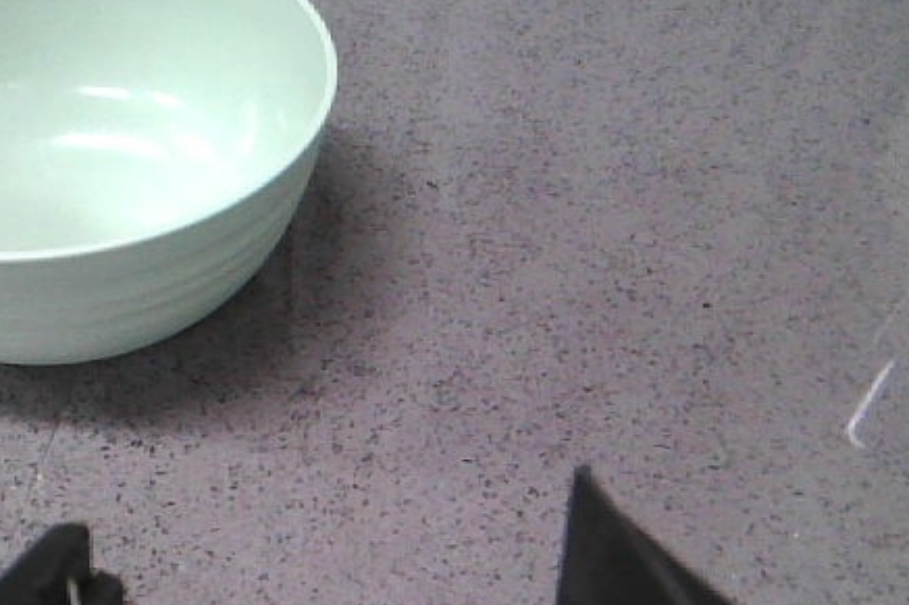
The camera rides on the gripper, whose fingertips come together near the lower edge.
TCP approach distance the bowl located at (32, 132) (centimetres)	33.4
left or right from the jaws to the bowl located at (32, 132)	left
